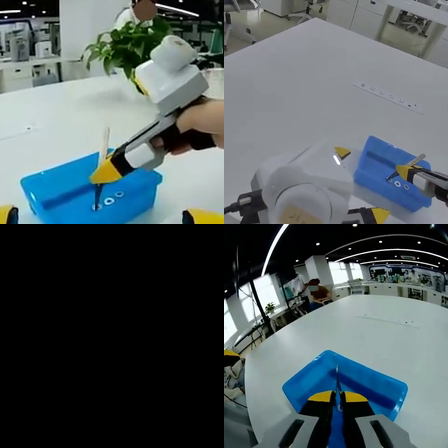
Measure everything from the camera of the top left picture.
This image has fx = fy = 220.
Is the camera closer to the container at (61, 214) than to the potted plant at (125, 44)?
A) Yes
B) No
A)
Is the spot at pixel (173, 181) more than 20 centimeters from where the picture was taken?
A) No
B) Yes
B)
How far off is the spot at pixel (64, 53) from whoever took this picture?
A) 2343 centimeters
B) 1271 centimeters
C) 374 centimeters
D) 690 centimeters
C)
